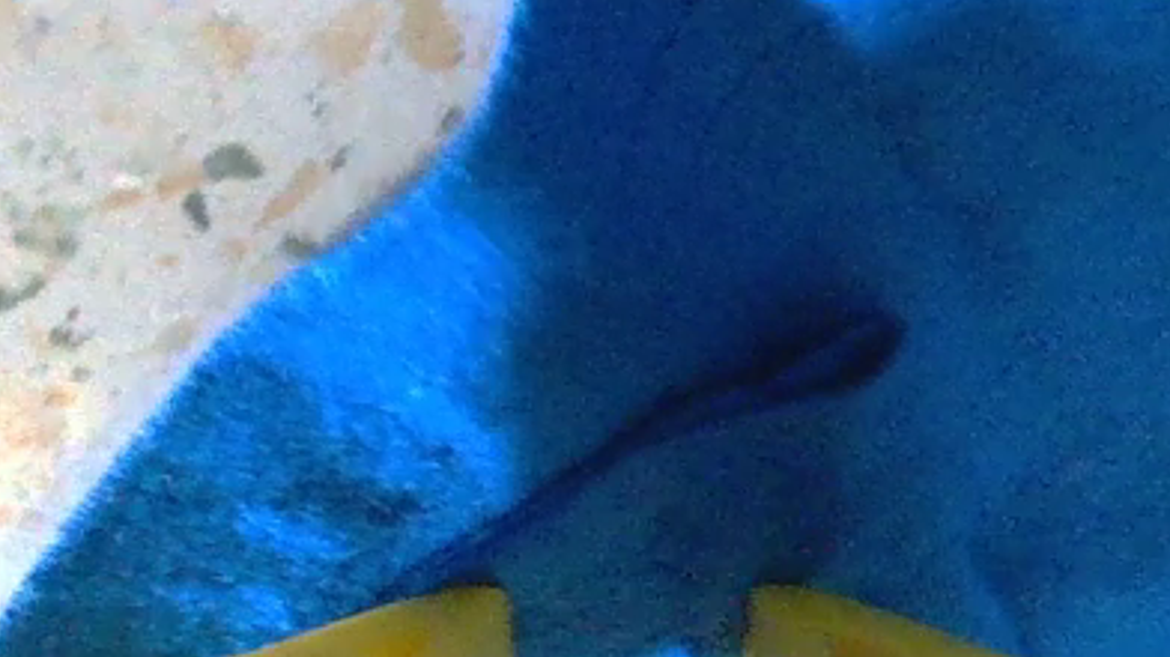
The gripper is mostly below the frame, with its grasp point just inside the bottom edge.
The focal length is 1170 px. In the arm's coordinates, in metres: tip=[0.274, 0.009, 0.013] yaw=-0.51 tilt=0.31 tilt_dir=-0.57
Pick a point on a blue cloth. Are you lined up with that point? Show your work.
Blue cloth: at (998, 201)
Spot straight below the gripper: (624, 643)
Offset right in the image ≈ 0.025 m
Offset up in the image ≈ 0.037 m
Image right, in the arm's axes = (cos(yaw), sin(yaw)) = (cos(-0.51), sin(-0.51)) = (0.873, -0.488)
Image up, in the arm's axes = (-sin(yaw), cos(yaw)) = (0.488, 0.873)
Move = offset right × image right + offset up × image up = 0.025 × (0.873, -0.488) + 0.037 × (0.488, 0.873) = (0.040, 0.020) m
Target = tip + move = (0.274, 0.009) + (0.040, 0.020) = (0.314, 0.029) m
Distance to move = √(0.040² + 0.020²) = 0.045 m
Lined up (within 0.02 m)? 0.045 ≥ 0.02, so no
